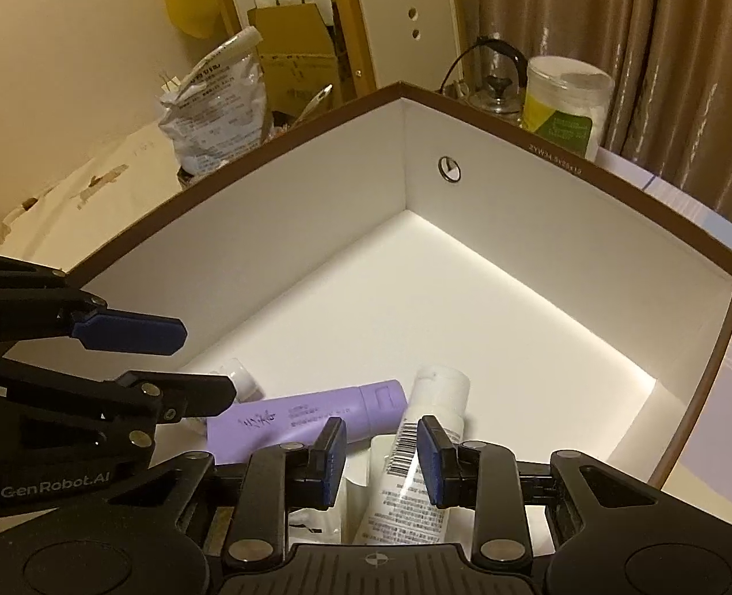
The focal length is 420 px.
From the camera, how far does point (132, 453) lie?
10.4cm

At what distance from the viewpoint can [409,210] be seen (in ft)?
1.158

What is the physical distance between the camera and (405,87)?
269 millimetres

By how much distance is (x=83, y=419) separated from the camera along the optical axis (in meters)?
0.095

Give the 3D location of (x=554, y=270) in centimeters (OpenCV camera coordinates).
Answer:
(12.2, -1.9, 26.1)

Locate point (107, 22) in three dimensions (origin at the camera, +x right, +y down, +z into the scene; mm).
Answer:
(-781, -847, 930)

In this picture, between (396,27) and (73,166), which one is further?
(73,166)

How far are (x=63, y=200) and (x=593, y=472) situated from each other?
1.414 meters

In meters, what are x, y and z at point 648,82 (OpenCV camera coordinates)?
(0.805, -0.637, 0.929)

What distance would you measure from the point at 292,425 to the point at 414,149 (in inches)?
8.18

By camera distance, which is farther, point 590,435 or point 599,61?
point 599,61

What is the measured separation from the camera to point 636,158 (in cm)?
111.9

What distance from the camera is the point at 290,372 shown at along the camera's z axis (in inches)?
10.67

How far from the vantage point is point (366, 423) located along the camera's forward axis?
218 millimetres

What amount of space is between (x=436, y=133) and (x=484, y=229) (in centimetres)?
7.5

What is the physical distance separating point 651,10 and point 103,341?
53.19 inches

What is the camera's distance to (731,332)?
0.129m

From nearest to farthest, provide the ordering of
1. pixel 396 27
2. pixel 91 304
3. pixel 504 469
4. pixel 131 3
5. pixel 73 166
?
pixel 504 469
pixel 91 304
pixel 396 27
pixel 131 3
pixel 73 166

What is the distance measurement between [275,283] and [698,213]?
1.342 ft

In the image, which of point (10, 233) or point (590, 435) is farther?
point (10, 233)

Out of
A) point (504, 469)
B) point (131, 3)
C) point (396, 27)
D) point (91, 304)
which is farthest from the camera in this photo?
point (131, 3)

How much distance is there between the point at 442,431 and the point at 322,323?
7.05 inches

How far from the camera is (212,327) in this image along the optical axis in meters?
0.280
